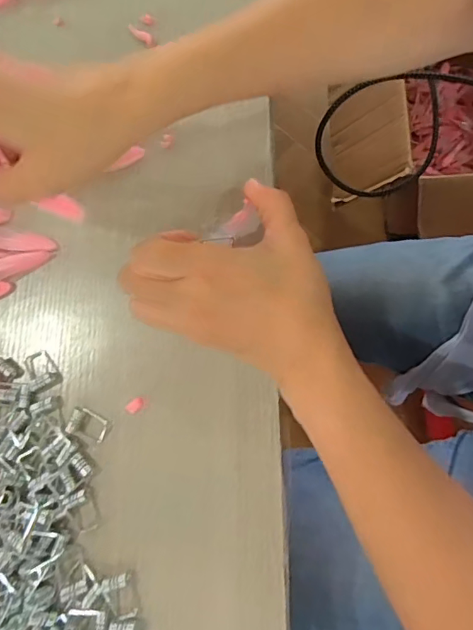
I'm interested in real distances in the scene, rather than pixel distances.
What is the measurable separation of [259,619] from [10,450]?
0.168 metres

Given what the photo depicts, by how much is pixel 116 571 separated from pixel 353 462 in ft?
0.494

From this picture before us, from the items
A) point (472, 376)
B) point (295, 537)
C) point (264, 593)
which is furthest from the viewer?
point (472, 376)

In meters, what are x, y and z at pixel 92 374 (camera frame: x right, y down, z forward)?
(-0.085, 0.031, 0.326)

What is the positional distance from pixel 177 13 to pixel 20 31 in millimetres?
118

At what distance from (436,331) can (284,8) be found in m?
0.344

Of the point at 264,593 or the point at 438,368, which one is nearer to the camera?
the point at 264,593

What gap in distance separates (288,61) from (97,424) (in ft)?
0.775

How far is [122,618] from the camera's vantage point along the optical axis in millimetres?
307

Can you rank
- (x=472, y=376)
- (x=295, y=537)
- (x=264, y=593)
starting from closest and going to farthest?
(x=264, y=593) → (x=295, y=537) → (x=472, y=376)

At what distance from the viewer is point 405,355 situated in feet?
1.712

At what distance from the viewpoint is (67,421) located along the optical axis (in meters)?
0.324

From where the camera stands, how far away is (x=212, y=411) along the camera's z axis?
315mm

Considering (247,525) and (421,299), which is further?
(421,299)

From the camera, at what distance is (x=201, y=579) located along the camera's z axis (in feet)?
1.006

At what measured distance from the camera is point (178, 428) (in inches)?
12.48

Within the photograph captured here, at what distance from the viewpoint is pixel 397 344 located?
520 mm

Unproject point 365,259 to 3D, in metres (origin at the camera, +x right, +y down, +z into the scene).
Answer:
(0.143, -0.066, 0.531)

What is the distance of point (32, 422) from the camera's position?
0.326 m

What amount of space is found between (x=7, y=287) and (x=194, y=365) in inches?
5.28

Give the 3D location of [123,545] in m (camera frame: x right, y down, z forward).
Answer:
(-0.060, 0.123, 0.316)

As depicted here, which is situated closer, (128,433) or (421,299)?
(128,433)

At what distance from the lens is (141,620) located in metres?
0.307
